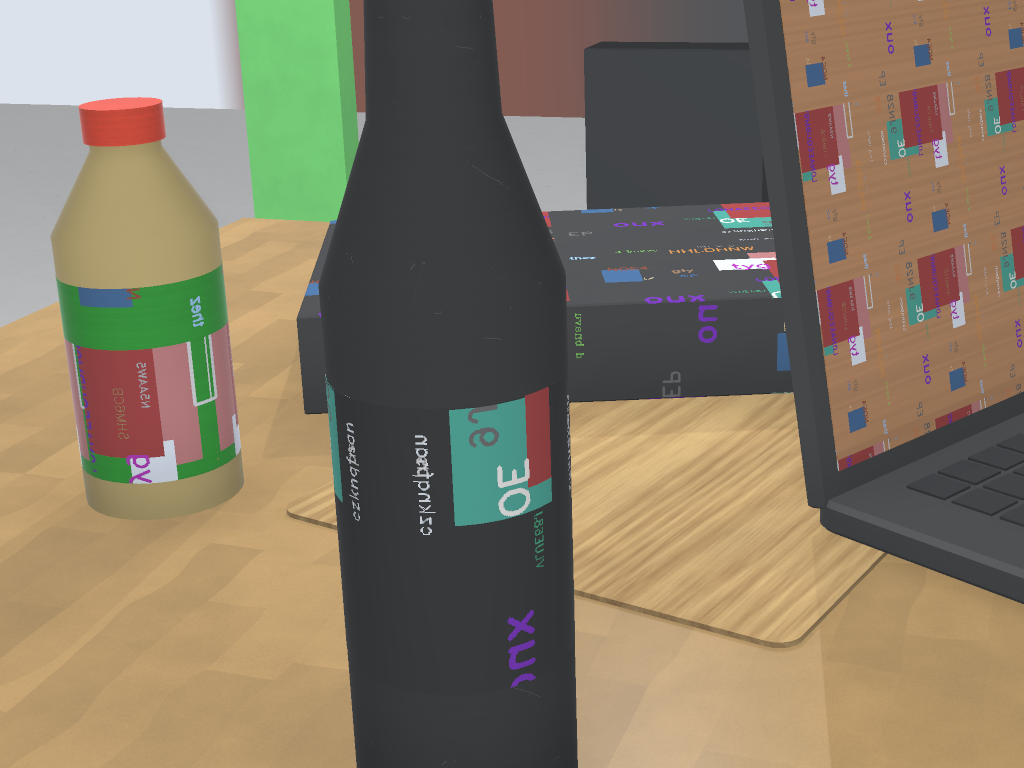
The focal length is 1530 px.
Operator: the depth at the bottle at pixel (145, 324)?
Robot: That's 55.8 cm.
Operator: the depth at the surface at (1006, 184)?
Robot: That's 60.3 cm.
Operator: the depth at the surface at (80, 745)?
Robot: That's 43.5 cm.
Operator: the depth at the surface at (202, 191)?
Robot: That's 439.1 cm.
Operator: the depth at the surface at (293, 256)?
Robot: That's 96.0 cm.
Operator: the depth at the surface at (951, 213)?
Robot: That's 58.1 cm.
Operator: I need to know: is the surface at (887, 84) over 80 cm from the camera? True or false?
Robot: false
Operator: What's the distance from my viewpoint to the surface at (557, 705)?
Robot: Looks like 39.2 cm.
